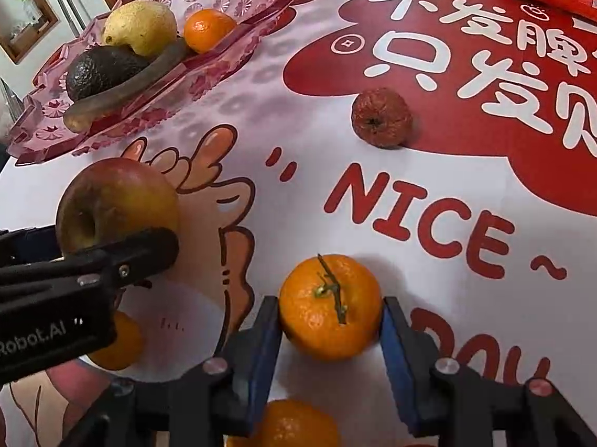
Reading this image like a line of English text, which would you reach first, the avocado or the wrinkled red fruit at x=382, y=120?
The avocado
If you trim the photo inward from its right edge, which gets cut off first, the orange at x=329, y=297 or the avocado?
The orange
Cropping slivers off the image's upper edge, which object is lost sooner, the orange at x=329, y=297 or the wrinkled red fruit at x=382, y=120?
The wrinkled red fruit
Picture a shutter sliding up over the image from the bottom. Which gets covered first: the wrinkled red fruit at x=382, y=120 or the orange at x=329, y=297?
The orange
